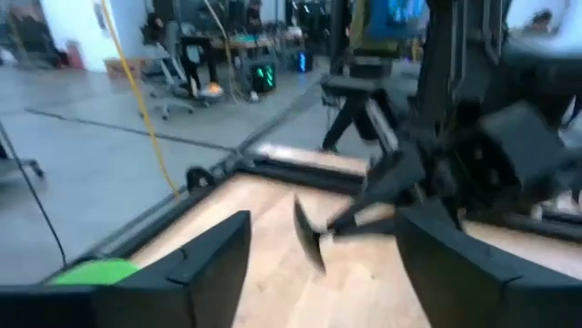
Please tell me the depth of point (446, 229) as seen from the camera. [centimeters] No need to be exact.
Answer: Close to 9cm.
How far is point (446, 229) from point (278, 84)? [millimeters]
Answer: Just about 5685mm.
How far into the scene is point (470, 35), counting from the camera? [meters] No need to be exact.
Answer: Somewhere near 0.33m.
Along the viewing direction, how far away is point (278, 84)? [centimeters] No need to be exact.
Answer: Estimated at 554cm.
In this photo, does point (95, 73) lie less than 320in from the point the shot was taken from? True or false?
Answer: True
